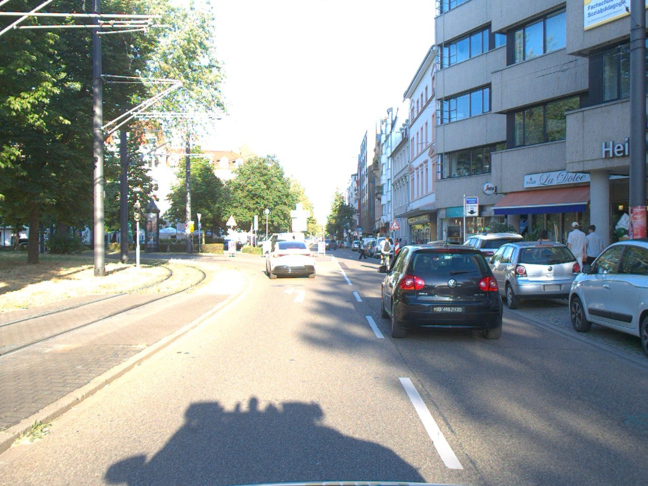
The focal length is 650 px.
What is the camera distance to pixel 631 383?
23.9 feet

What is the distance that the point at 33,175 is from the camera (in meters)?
23.6

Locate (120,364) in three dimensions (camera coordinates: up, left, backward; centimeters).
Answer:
(-140, 247, -793)

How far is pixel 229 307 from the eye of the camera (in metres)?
15.4

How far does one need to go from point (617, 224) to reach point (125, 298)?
53.4 ft

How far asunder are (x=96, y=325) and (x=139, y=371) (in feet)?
13.3

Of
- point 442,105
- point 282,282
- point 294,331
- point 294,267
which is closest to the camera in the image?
point 294,331

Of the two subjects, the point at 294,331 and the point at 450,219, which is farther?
the point at 450,219

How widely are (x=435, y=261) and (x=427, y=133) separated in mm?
47105

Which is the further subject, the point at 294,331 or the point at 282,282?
the point at 282,282

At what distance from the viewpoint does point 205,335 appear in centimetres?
1072

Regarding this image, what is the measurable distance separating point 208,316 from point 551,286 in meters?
7.60

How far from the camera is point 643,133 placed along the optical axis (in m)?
17.3

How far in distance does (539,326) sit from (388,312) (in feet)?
9.04

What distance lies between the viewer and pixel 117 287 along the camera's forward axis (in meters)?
21.0

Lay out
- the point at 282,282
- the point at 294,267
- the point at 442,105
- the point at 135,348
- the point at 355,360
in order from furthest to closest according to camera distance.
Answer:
the point at 442,105 → the point at 294,267 → the point at 282,282 → the point at 135,348 → the point at 355,360

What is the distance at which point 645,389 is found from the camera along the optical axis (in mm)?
7076

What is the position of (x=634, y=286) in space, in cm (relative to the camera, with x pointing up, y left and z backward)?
(-59, -448, -944)

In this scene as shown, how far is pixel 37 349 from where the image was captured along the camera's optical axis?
8.98 meters

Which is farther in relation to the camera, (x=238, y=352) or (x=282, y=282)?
(x=282, y=282)

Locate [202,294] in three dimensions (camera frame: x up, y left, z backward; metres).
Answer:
(-1.36, 3.37, -18.15)

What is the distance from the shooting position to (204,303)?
15481 millimetres

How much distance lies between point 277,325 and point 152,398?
18.9ft
